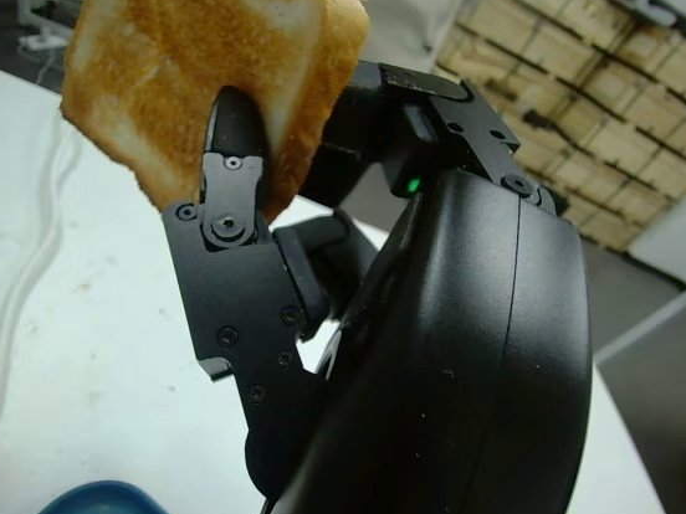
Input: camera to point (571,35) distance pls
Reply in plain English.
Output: The camera is separated from point (571,35) by 2.339 m.
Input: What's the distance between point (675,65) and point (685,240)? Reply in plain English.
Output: Point (675,65) and point (685,240) sit about 1.362 m from each other.
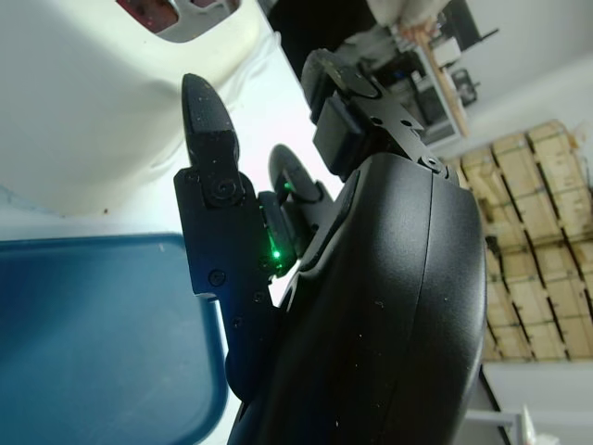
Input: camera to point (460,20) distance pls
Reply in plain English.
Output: The camera is separated from point (460,20) by 2.431 m.
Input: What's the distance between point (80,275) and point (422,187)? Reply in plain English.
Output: Point (80,275) and point (422,187) sit about 0.219 m from each other.
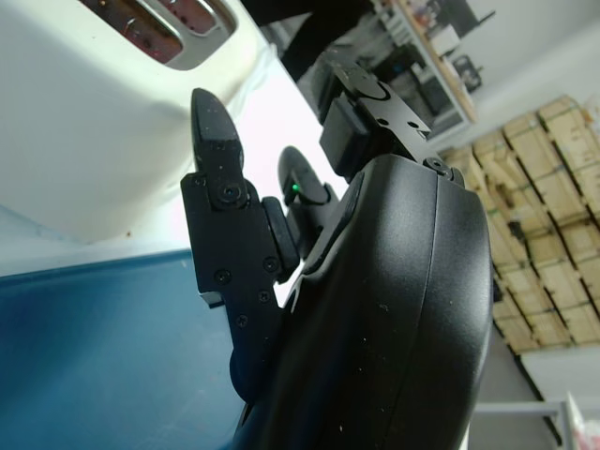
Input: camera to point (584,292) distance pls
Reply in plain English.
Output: The camera is separated from point (584,292) by 2.351 m.
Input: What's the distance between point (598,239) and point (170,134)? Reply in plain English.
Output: Point (598,239) and point (170,134) sit about 3.251 m from each other.
